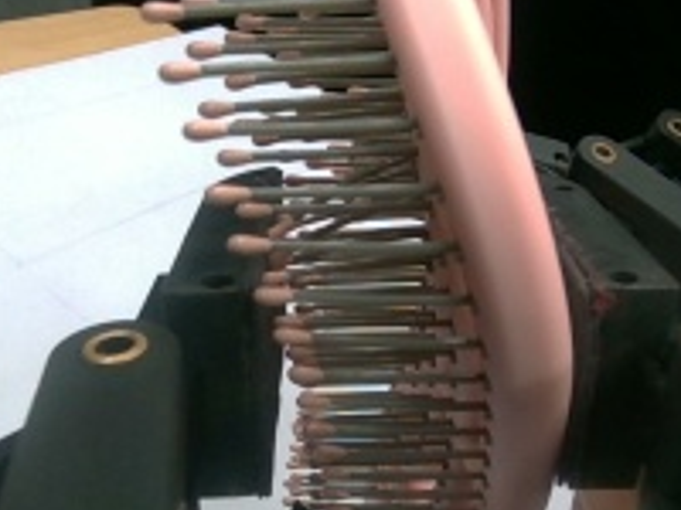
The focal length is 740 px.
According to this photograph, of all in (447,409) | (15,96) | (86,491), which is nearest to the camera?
(86,491)

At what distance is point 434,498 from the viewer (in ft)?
0.30

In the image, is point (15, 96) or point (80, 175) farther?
point (15, 96)

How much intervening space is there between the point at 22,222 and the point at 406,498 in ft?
1.02

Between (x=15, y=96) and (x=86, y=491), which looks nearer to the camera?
(x=86, y=491)

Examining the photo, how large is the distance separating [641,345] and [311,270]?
38mm

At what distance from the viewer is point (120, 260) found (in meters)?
0.35

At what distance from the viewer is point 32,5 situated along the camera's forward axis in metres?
2.11

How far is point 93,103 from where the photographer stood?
45.4cm

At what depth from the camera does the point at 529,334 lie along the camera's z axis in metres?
0.07

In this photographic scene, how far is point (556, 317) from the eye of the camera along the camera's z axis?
7.1 centimetres

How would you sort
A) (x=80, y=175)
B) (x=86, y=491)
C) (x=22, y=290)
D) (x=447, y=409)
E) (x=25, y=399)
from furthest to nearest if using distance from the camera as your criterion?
(x=80, y=175) → (x=22, y=290) → (x=25, y=399) → (x=447, y=409) → (x=86, y=491)

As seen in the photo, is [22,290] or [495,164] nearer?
[495,164]

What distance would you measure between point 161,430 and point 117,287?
0.954 ft

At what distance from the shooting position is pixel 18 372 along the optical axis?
0.948 ft

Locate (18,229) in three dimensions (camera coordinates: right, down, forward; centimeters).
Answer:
(-15.3, -1.2, 35.1)

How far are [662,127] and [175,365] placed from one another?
12.1cm

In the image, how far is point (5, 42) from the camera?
1.701 feet

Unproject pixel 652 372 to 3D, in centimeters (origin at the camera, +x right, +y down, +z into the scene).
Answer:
(3.4, 1.3, 7.9)

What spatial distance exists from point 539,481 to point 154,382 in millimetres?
42

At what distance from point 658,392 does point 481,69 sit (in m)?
0.04

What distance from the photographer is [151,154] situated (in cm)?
42.9

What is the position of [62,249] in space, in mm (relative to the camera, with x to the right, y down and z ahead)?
(-131, -2, 350)
